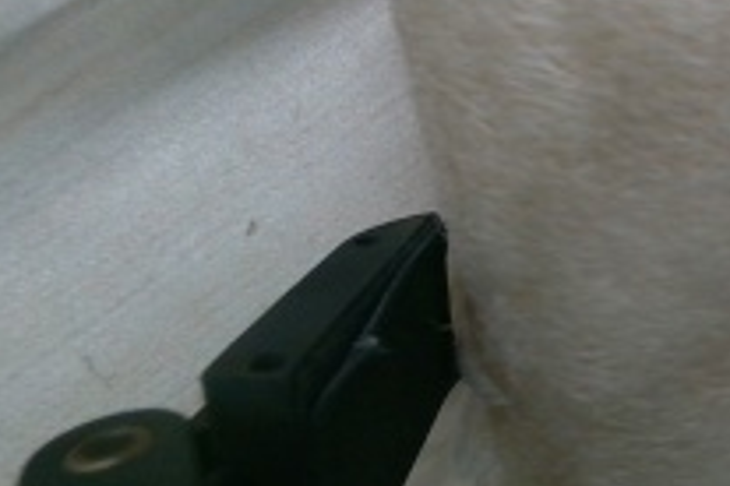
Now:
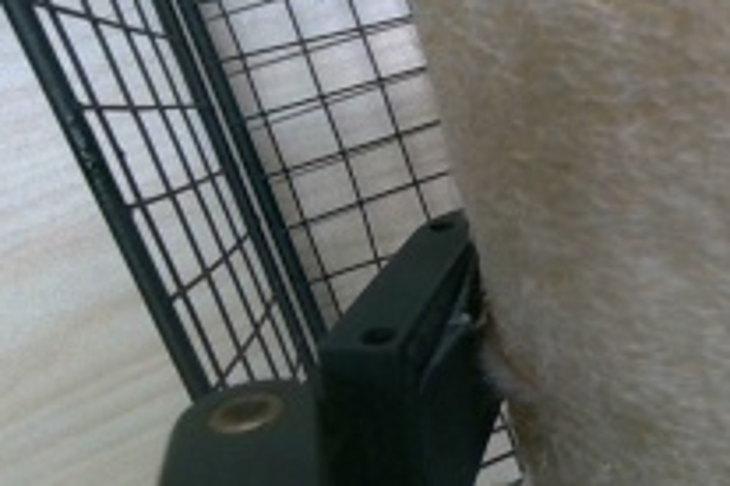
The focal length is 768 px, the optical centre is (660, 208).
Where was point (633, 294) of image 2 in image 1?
moved
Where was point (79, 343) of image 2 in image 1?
out of view
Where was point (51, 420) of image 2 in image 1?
out of view
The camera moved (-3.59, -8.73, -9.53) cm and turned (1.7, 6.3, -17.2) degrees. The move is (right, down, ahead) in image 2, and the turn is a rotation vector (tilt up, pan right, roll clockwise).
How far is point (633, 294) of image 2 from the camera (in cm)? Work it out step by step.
In image 1: it moved, so can't triangulate
Depth ≈ 6.5 cm
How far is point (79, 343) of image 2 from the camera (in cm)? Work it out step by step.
In image 1: out of view, so can't triangulate
Depth ≈ 16.3 cm
